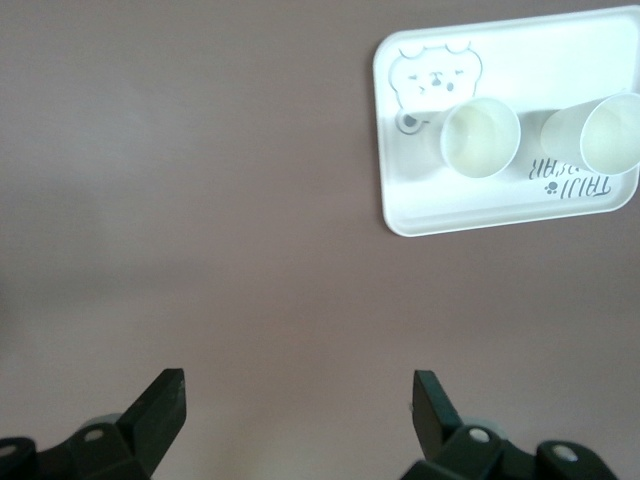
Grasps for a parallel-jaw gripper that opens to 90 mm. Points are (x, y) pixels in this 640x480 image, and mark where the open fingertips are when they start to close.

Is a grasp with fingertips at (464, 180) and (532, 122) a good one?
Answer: Yes

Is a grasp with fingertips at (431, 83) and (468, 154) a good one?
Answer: No

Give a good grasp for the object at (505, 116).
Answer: [[461, 184], [525, 118]]

